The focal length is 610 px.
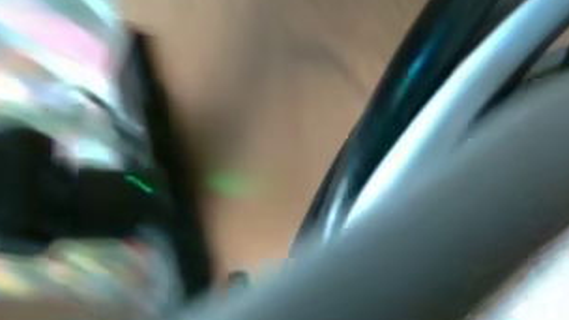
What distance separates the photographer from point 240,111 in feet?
1.406

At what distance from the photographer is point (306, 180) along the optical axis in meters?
0.354

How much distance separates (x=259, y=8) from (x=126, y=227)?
0.192 meters

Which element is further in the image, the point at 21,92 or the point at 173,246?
the point at 21,92

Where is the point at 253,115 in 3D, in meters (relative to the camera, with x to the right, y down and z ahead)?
(-0.021, -0.031, 0.412)

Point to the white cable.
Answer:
(476,88)

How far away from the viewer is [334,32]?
0.339m

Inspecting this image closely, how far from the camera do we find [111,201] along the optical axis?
45.4 cm

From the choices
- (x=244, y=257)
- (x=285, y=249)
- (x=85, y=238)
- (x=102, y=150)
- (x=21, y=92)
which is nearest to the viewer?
(x=285, y=249)

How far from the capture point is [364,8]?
12.50 inches

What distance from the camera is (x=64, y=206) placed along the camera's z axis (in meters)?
0.428

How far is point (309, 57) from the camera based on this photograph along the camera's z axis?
1.176 feet

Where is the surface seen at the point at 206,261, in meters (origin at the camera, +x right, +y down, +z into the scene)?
(-0.057, 0.073, 0.451)

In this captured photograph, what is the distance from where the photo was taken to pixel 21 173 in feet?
1.334

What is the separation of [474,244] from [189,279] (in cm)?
39.5

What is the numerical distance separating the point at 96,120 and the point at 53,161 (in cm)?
14.9

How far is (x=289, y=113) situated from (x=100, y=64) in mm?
807

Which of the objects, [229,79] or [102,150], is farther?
[102,150]
